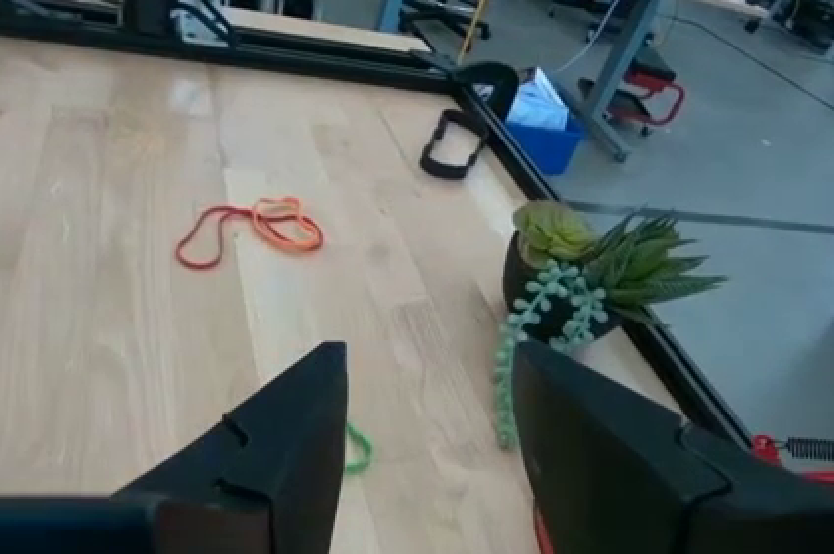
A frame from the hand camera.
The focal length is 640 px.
Operator: Find: distance between gripper tips and the small potted plant @ (585, 279).
Robot: 342 millimeters
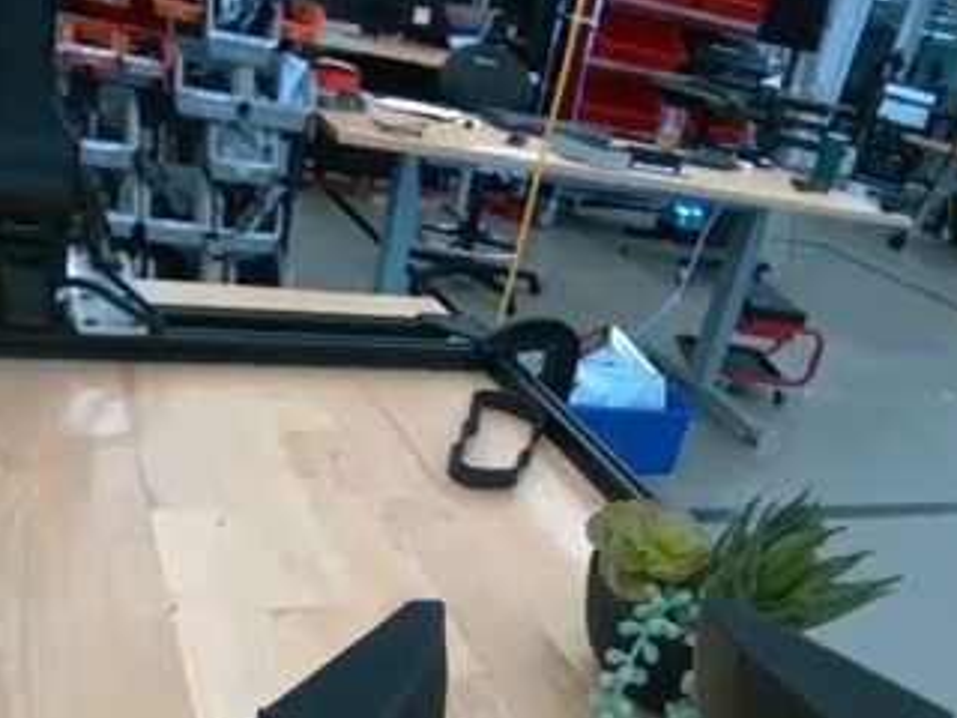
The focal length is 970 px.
Operator: Find: distance between gripper tips and the small potted plant @ (665, 566).
Robot: 345 millimeters
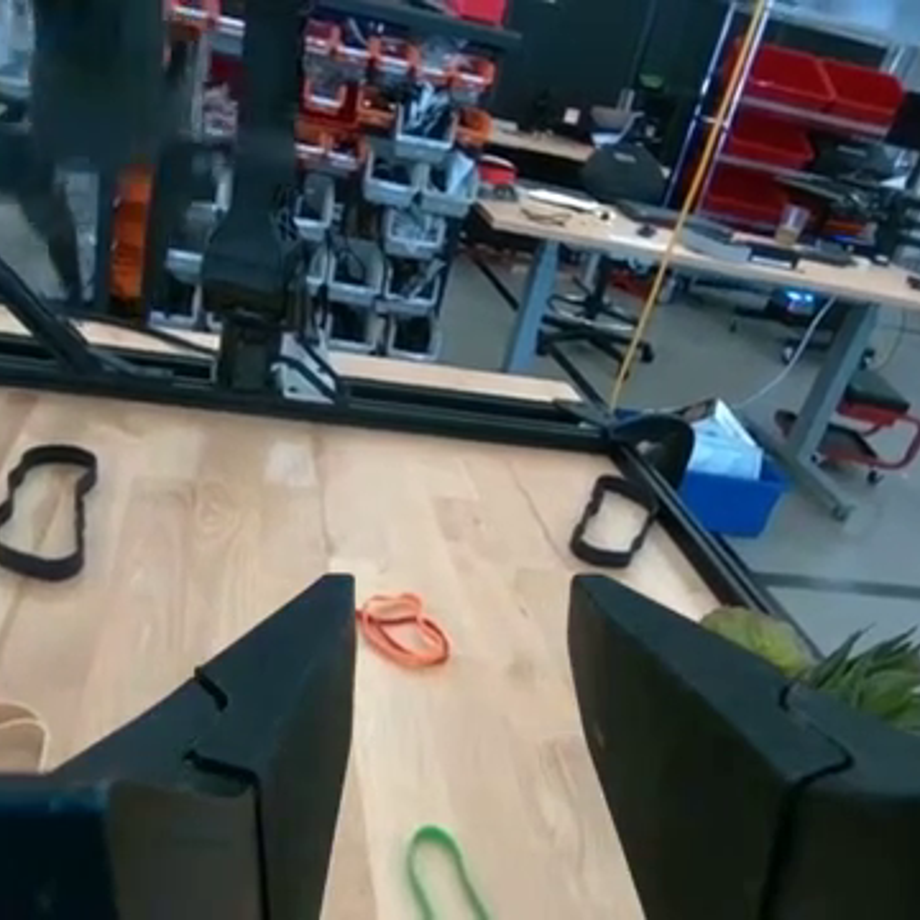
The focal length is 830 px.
Operator: Find: distance between gripper tips and the plant @ (877, 678).
Robot: 380 millimeters
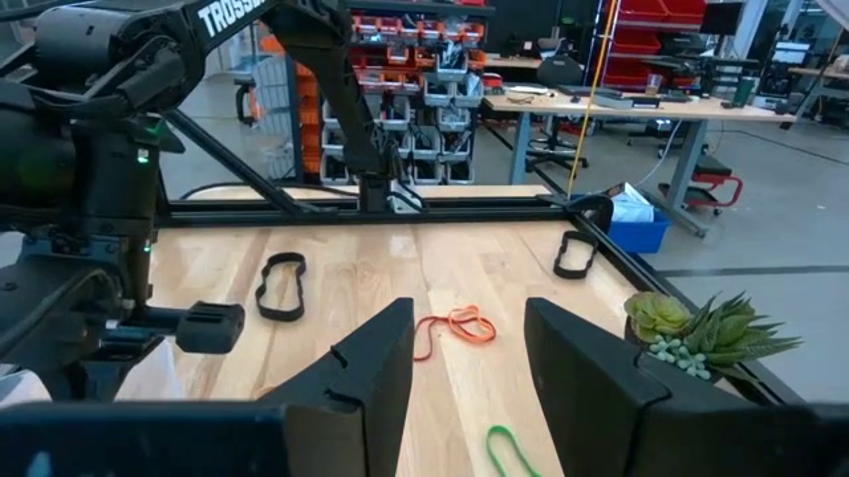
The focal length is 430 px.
Operator: Find: distance between gripper tips and the small potted plant @ (703, 342).
Robot: 373 millimeters
